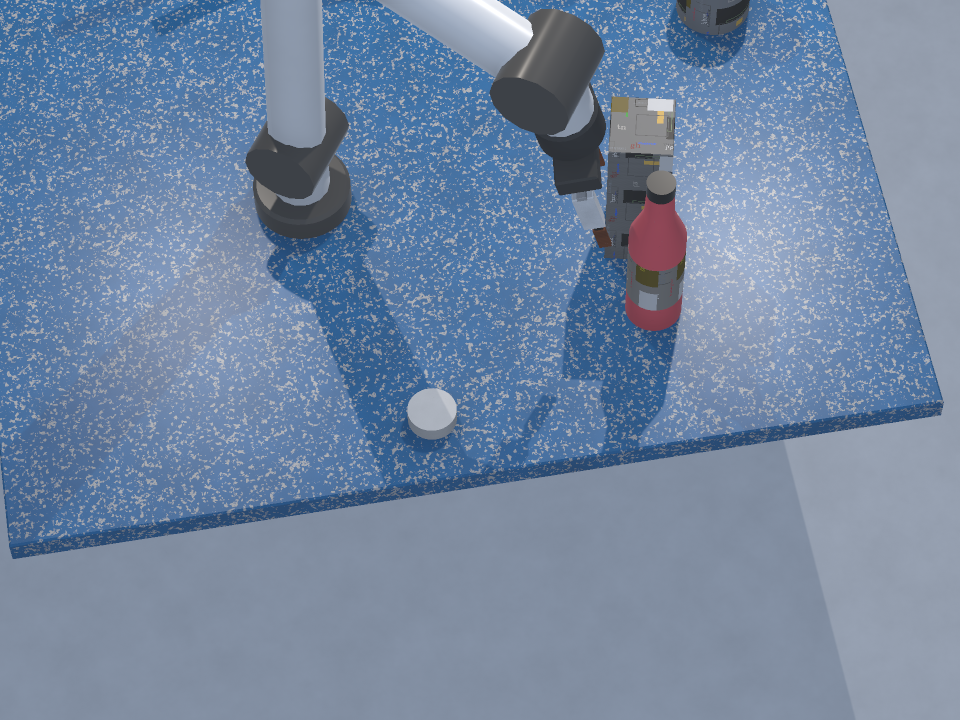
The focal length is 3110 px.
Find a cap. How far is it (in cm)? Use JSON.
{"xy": [432, 413], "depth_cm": 322.9}
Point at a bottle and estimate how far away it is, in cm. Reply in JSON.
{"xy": [656, 258], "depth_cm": 318.3}
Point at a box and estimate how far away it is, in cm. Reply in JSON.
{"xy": [635, 161], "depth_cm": 319.4}
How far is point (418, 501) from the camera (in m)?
4.07
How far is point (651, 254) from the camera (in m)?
3.18
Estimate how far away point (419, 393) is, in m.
3.24
